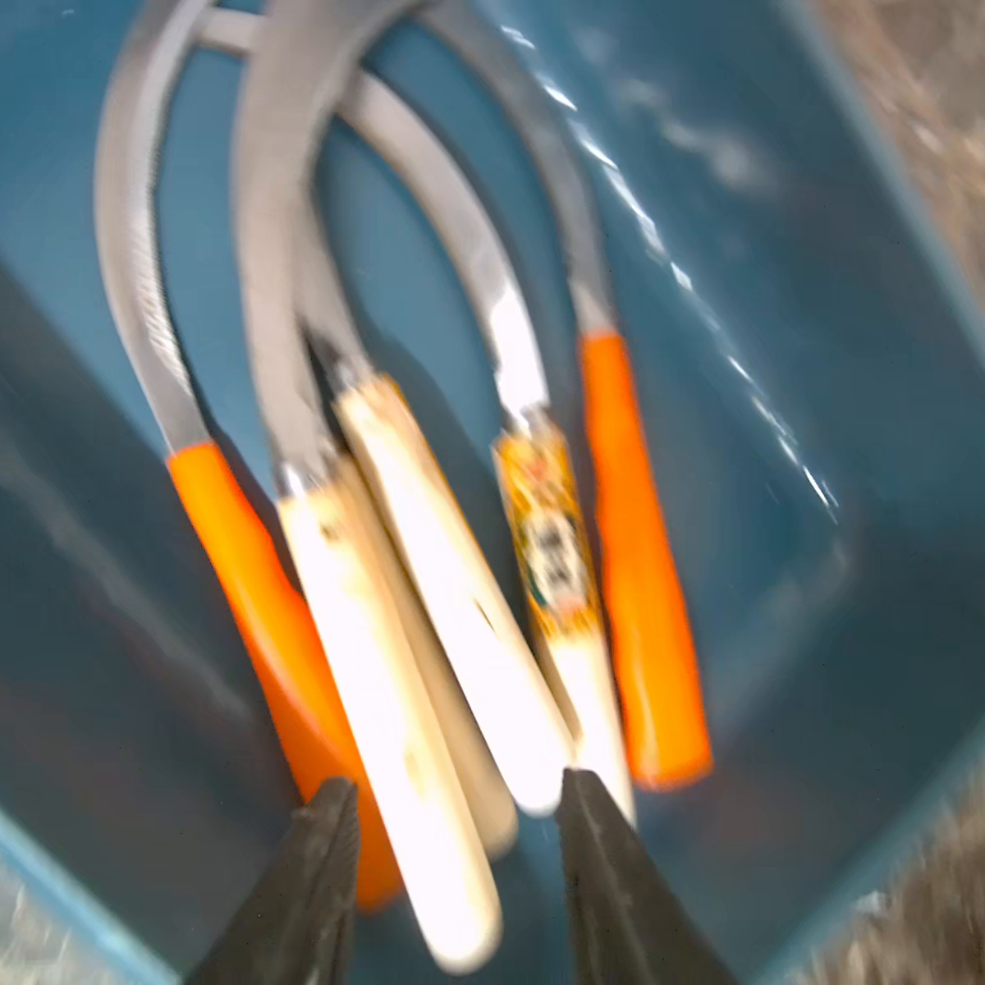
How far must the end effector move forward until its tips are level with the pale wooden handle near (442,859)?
2.5 cm.
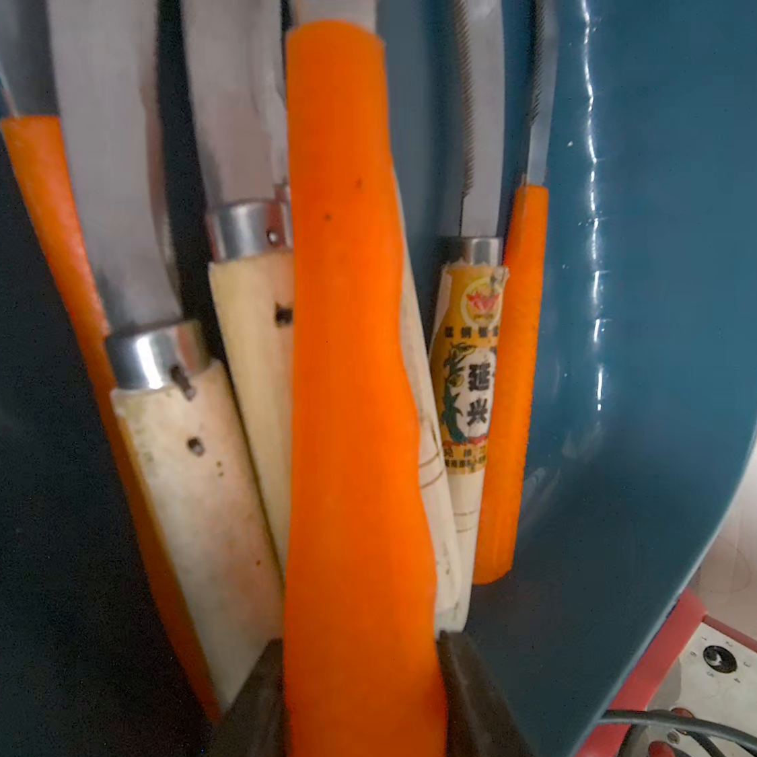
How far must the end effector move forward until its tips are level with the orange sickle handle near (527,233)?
10.7 cm.
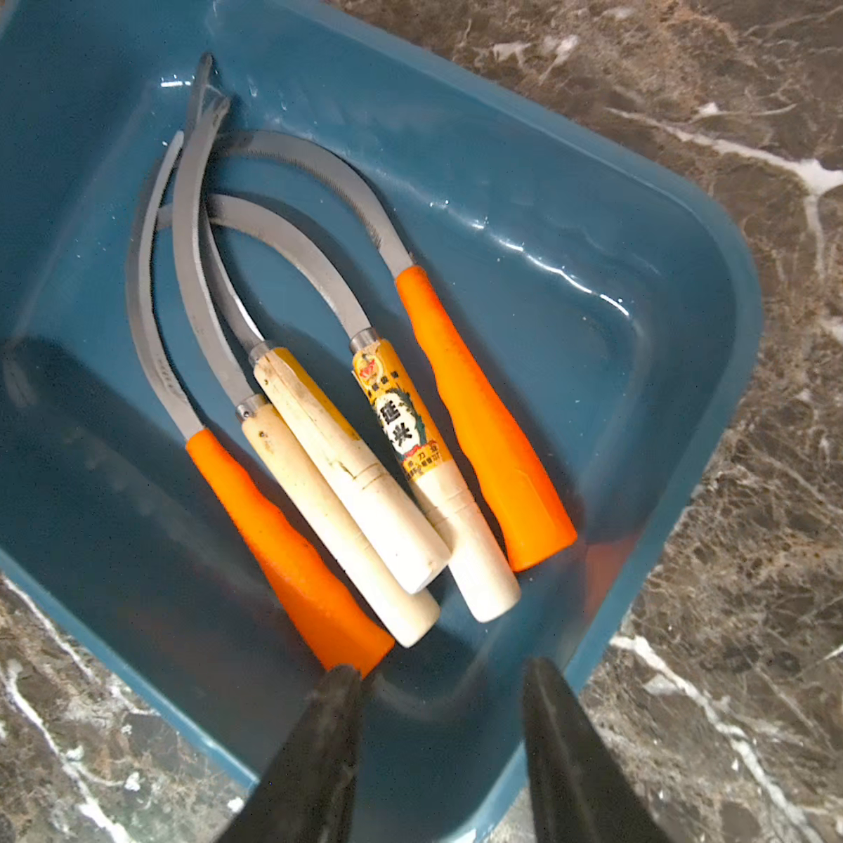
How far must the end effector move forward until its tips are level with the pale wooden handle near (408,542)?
9.0 cm.
